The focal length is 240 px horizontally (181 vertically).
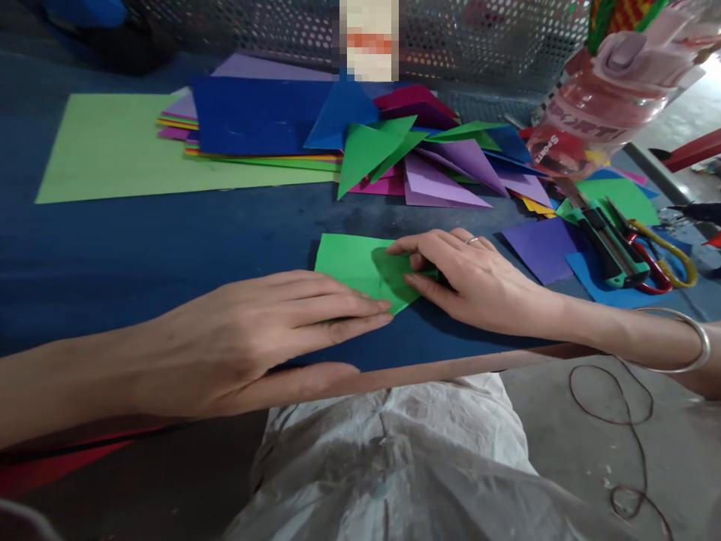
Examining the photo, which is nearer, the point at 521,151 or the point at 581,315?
the point at 581,315

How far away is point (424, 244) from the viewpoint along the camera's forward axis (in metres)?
0.172

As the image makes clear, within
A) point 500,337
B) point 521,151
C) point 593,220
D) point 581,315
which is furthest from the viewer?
point 521,151

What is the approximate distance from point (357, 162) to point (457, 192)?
11.4cm

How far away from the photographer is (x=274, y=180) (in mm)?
276

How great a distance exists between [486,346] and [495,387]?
0.347m

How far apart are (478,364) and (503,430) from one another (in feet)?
0.864

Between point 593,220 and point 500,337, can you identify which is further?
point 593,220

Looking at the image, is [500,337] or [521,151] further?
[521,151]

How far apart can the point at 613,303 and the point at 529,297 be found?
14.1cm

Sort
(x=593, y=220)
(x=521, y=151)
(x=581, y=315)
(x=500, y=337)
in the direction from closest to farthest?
1. (x=581, y=315)
2. (x=500, y=337)
3. (x=593, y=220)
4. (x=521, y=151)

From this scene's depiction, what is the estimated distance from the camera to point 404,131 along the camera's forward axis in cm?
23.8

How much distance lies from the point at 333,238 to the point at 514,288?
0.520 ft

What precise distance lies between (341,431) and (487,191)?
0.451 meters

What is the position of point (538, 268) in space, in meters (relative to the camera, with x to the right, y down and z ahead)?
(0.178, -0.003, 0.199)

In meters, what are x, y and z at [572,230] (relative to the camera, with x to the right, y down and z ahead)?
(0.240, -0.062, 0.216)

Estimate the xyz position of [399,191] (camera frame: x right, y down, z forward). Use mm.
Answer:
(44, -117, 261)

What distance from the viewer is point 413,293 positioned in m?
0.201

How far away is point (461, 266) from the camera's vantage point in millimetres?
150

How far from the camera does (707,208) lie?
0.580 feet

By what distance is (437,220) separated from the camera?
241mm

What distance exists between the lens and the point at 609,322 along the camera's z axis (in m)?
0.119

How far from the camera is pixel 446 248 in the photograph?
0.163 metres
